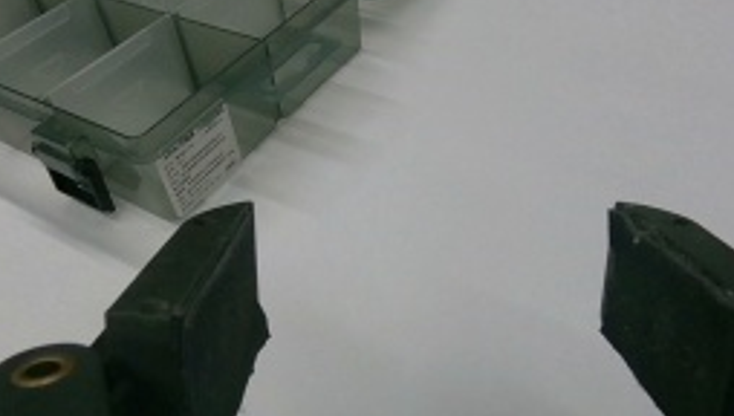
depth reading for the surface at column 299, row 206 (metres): 0.230
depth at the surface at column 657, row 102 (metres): 0.250
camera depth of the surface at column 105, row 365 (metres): 0.070
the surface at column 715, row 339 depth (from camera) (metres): 0.072
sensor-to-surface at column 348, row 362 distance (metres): 0.185
